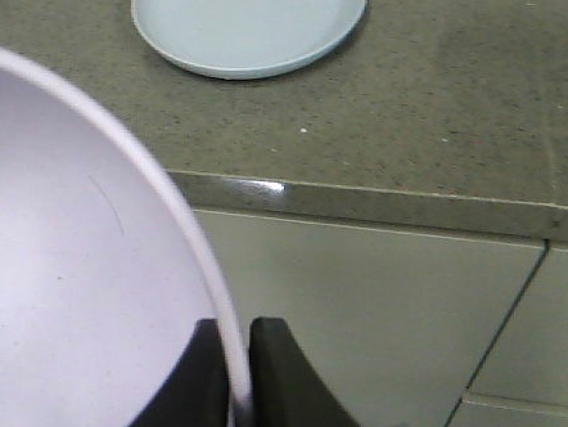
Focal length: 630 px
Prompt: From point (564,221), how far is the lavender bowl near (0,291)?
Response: 437 millimetres

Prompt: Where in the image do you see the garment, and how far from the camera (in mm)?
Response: garment not visible

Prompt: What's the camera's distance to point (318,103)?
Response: 546 millimetres

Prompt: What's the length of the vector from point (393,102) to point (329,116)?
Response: 56 millimetres

